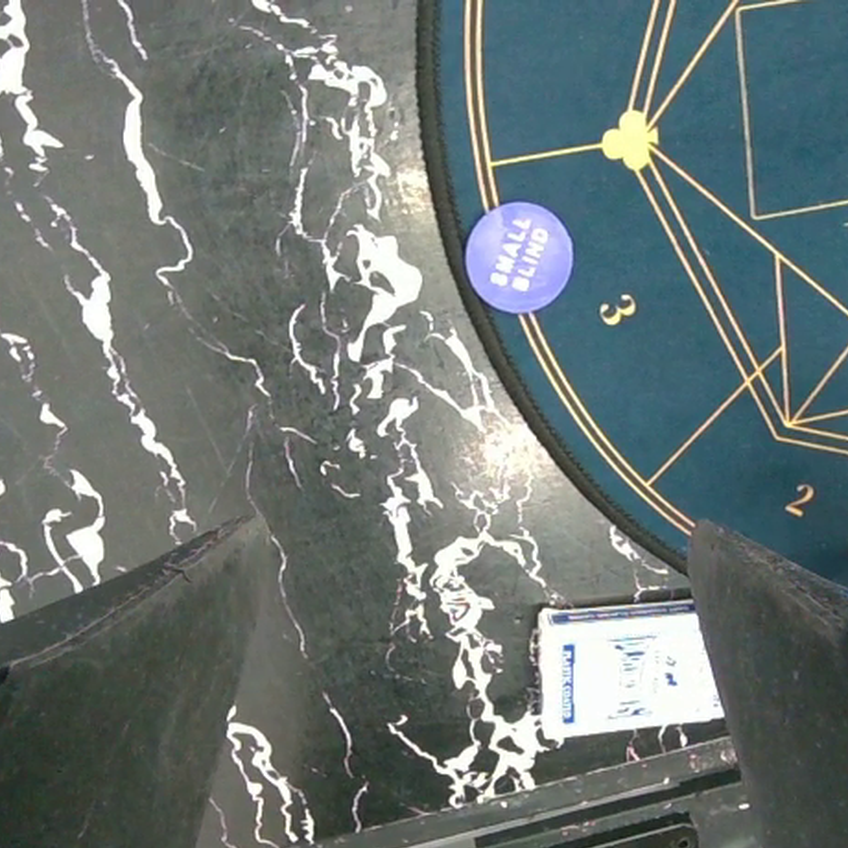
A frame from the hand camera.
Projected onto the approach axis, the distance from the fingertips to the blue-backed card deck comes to 69 mm.
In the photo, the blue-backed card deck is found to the right of the gripper.
